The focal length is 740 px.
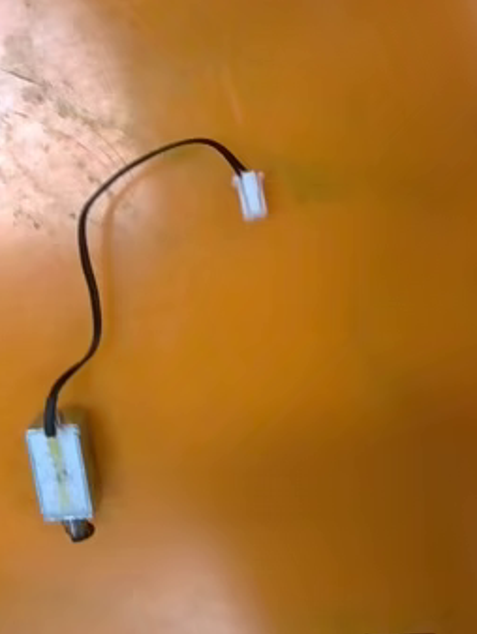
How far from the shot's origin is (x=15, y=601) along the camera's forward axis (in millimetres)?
168

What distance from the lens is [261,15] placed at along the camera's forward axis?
0.455 feet

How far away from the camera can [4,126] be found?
0.142m

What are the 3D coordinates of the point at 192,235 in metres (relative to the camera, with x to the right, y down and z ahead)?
(-0.009, -0.016, 0.149)

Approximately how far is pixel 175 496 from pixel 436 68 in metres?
0.103

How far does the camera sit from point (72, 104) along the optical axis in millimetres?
142

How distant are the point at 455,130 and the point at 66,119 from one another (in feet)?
0.248

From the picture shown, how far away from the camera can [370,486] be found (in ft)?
0.535

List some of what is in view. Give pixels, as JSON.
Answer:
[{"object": "short black cable", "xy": [94, 299]}]

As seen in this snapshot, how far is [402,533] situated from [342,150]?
85 millimetres

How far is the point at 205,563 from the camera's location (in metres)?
0.167

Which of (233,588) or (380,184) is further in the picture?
(233,588)

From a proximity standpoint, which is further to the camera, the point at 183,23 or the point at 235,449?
the point at 235,449

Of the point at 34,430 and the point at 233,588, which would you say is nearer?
the point at 34,430

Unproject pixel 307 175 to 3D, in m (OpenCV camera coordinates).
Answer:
(0.013, -0.028, 0.146)

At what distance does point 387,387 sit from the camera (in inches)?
6.20

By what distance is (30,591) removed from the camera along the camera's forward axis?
0.550 ft
